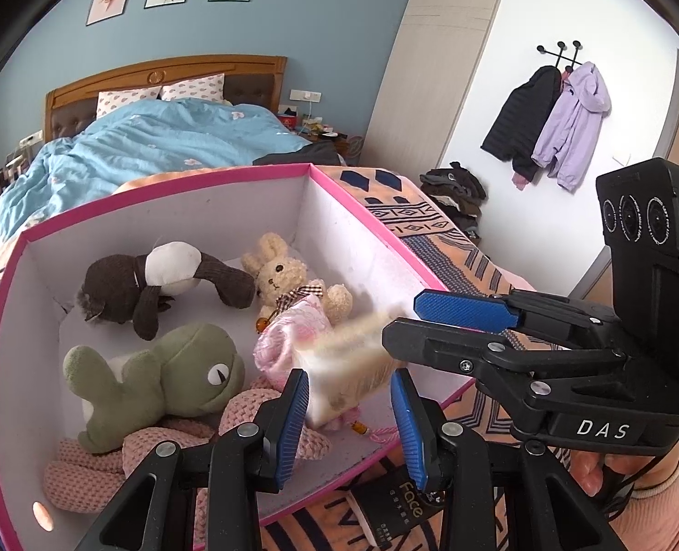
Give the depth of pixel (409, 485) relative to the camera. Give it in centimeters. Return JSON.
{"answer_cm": 14.8}
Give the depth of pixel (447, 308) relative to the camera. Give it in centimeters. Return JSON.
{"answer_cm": 14.8}
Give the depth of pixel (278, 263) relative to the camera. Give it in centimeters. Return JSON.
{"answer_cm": 23.7}
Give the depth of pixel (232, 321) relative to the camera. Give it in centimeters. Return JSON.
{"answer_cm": 23.0}
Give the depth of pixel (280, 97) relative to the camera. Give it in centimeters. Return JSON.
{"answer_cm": 175.8}
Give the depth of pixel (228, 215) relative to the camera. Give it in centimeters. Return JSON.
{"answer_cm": 24.8}
